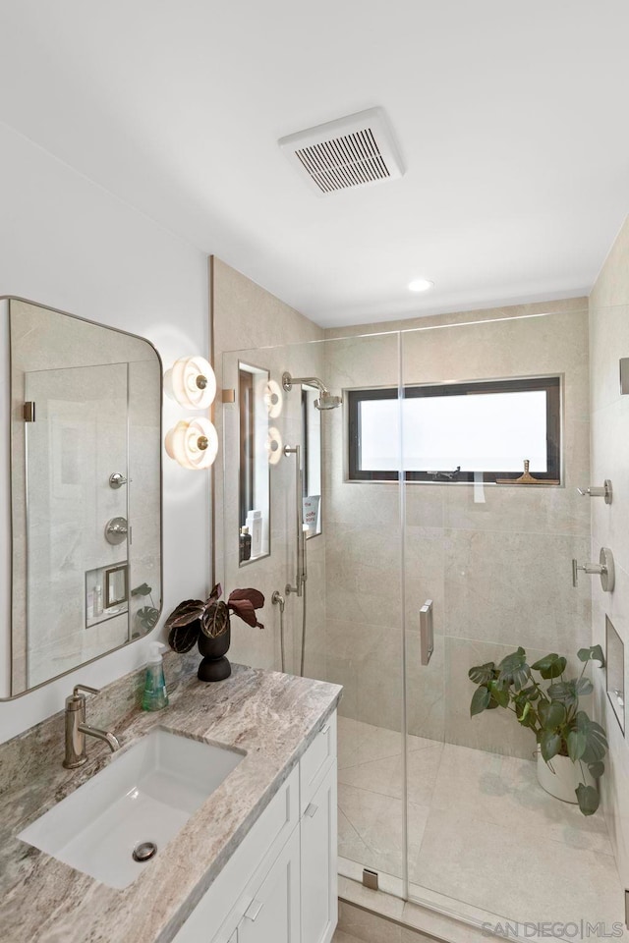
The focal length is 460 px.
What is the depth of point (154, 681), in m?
1.52
